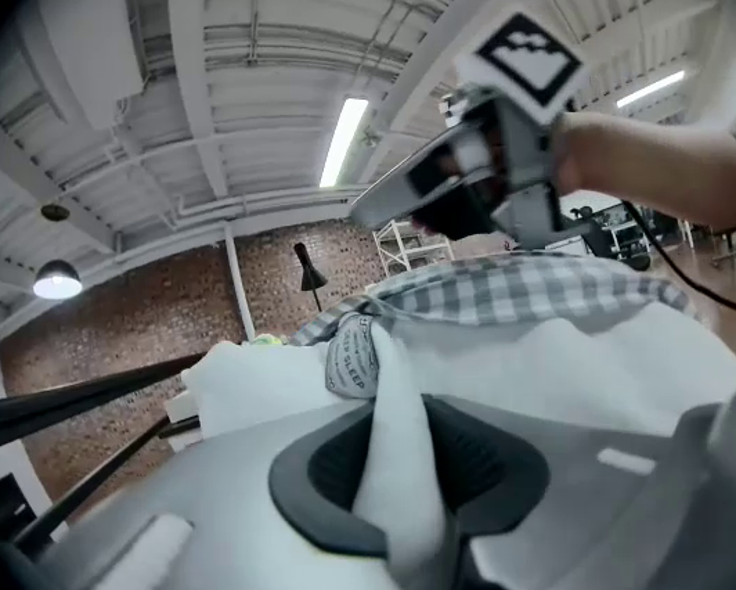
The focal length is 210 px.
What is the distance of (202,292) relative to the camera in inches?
95.76

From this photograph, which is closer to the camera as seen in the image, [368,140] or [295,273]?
[368,140]

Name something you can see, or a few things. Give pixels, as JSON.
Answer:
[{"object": "small grey sewn-in label", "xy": [350, 359]}]

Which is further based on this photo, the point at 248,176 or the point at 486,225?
the point at 248,176

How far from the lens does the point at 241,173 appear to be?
90.34 inches

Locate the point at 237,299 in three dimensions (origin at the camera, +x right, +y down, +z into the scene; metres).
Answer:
(-1.718, 0.064, 2.579)

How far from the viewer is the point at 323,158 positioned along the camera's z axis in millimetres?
2530

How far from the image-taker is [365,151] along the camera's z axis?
7.851 ft

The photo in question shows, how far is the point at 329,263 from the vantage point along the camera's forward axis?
3096mm

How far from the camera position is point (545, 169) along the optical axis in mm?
87

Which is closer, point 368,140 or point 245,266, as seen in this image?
point 368,140

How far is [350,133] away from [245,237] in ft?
6.611

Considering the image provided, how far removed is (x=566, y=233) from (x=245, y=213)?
335.2cm

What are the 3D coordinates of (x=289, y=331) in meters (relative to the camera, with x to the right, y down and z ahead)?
(-1.052, 0.488, 2.752)

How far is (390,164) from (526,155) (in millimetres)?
3579

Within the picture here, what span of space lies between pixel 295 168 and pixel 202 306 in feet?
7.128

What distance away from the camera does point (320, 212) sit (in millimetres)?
3114

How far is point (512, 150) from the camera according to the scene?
0.088 metres
